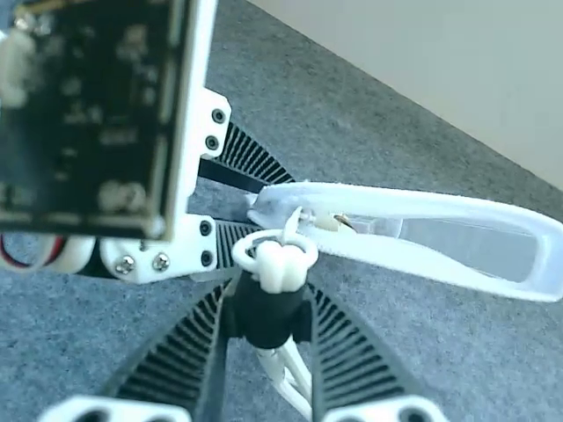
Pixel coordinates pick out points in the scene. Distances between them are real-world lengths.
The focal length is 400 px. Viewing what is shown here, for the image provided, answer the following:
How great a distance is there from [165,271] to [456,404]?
0.253 m

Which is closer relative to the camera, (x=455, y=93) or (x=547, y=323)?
(x=547, y=323)

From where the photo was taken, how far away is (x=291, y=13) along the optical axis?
1.763ft

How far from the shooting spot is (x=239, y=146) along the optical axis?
0.167 meters

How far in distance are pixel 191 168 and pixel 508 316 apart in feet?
1.062

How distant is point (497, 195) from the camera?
0.448m

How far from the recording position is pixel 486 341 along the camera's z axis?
0.329 metres

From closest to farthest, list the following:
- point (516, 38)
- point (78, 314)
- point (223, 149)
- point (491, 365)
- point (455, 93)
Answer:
point (223, 149) → point (78, 314) → point (491, 365) → point (516, 38) → point (455, 93)

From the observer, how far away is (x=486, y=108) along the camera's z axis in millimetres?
481

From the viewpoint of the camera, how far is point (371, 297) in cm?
32.4

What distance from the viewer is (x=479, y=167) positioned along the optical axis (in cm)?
47.1

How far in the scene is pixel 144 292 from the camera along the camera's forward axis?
27.9 centimetres

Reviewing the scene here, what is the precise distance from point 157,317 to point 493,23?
1.435ft

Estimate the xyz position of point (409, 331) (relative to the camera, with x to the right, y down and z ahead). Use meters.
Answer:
(0.093, 0.095, 0.315)

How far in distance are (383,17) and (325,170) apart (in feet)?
0.717

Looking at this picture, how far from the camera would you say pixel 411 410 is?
0.073 metres

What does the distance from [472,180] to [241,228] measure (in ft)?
1.201

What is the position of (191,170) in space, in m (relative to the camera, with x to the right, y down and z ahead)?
(-0.037, -0.015, 0.146)

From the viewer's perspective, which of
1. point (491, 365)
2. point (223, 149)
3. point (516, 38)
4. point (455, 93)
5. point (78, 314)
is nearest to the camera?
point (223, 149)

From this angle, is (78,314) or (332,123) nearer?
(78,314)

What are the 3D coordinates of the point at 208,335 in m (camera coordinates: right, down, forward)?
(-0.020, 0.030, 0.097)

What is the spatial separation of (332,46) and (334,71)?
5.0 centimetres

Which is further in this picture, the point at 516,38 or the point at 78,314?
the point at 516,38
